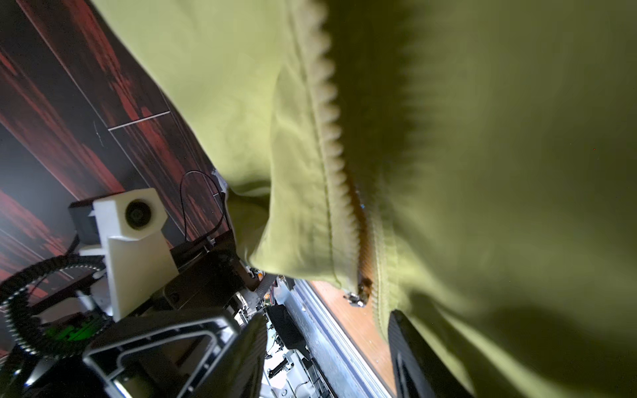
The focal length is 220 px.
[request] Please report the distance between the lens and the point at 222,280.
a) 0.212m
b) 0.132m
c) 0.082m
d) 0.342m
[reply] a
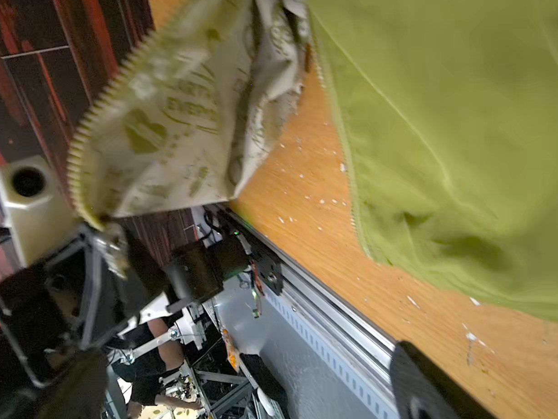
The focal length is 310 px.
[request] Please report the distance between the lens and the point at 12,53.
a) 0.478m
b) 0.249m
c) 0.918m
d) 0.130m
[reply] a
